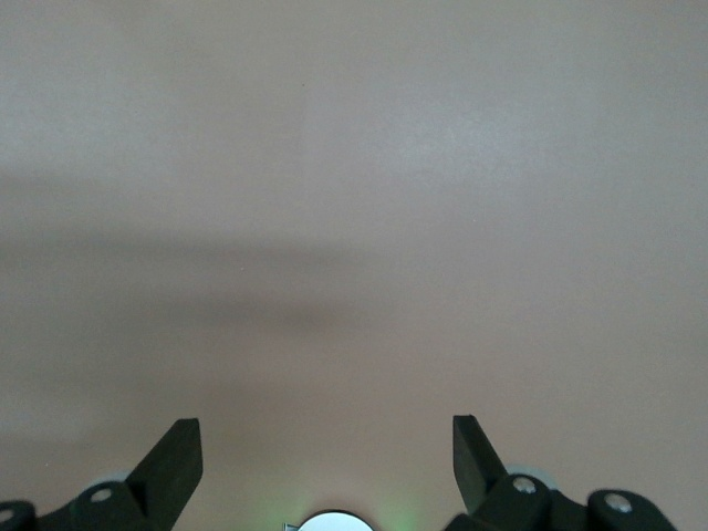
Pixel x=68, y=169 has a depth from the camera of 624 millimetres.
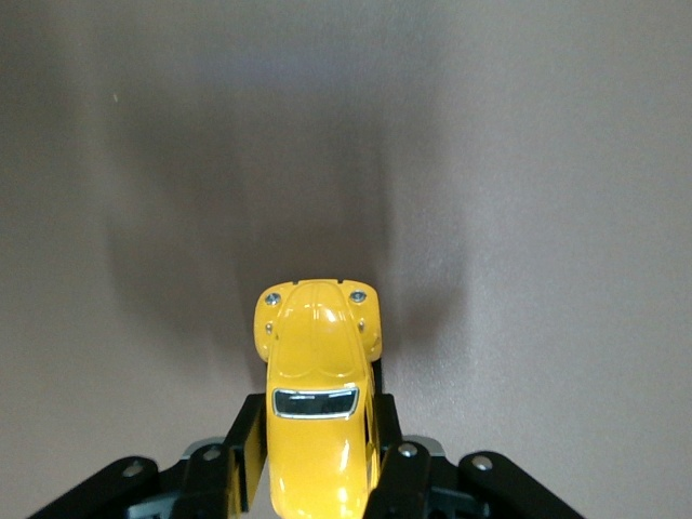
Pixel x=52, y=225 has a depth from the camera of 174 millimetres.
